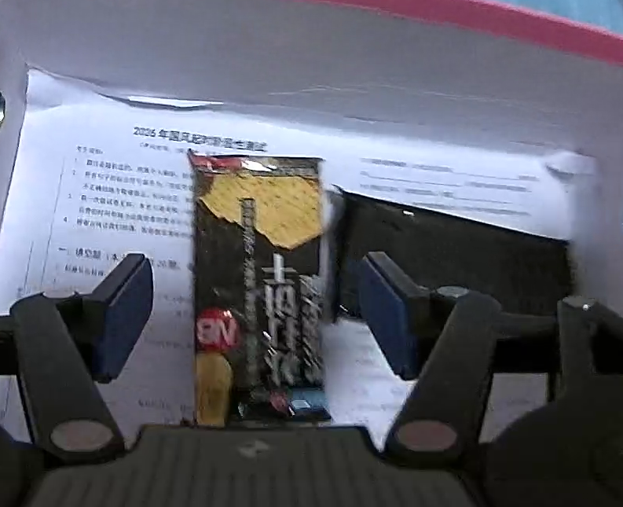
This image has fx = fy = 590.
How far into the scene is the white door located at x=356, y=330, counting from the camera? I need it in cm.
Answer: The camera can't see the white door from here.
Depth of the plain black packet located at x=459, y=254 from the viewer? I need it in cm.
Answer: approximately 26.1 cm
